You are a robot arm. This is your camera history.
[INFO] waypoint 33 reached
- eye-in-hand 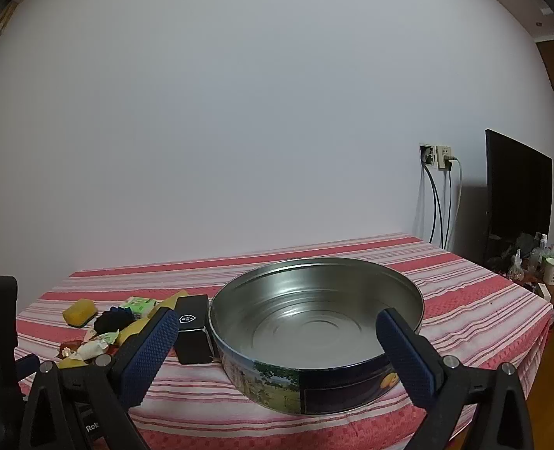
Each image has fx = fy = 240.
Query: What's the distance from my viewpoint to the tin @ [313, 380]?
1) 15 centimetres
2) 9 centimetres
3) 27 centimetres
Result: 1
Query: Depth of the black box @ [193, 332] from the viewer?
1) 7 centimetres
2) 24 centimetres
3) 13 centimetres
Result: 2
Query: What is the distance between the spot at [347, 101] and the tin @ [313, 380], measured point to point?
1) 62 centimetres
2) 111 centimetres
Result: 1
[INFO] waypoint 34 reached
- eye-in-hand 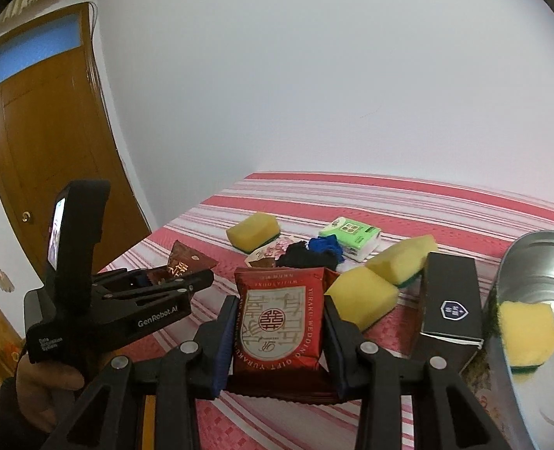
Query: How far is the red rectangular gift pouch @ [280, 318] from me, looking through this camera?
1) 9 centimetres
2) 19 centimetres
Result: 1
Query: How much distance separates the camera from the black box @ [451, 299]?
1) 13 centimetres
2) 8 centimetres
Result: 1
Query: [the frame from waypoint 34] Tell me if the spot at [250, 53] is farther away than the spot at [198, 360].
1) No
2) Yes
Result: 2
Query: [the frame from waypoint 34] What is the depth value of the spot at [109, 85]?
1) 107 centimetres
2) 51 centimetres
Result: 1
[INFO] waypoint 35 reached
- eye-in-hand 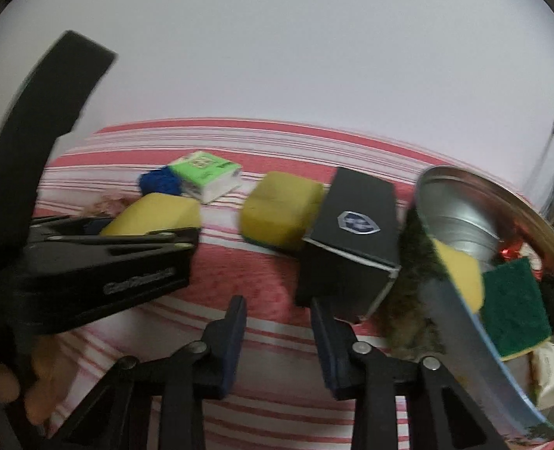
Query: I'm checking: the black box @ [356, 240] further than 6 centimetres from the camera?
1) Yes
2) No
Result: 1
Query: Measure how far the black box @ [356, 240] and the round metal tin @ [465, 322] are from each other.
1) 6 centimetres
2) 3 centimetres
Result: 1
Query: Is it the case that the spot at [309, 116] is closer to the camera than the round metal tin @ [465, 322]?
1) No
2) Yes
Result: 1
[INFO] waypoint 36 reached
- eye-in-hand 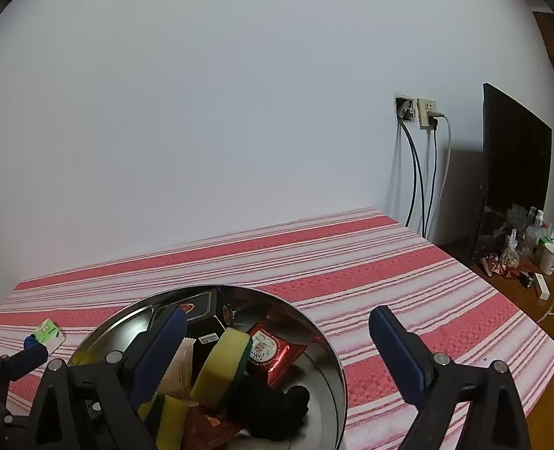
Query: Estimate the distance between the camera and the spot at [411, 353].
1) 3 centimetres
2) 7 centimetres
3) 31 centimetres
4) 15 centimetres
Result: 2
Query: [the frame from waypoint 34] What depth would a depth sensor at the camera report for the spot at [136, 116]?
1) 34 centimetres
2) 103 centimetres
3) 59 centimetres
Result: 2
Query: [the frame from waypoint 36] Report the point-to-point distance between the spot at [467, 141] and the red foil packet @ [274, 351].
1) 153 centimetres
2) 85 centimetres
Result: 2
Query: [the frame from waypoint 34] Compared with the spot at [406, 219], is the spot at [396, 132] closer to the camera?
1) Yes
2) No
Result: 2
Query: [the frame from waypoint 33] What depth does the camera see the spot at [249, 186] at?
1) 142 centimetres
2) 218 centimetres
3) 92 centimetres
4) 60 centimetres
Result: 4
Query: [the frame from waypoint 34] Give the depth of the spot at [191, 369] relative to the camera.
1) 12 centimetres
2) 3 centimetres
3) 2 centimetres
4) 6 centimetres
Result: 4
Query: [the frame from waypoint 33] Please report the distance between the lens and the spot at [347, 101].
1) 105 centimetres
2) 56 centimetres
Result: 2
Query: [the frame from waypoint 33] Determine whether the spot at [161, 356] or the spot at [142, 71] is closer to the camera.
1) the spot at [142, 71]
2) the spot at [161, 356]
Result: 2
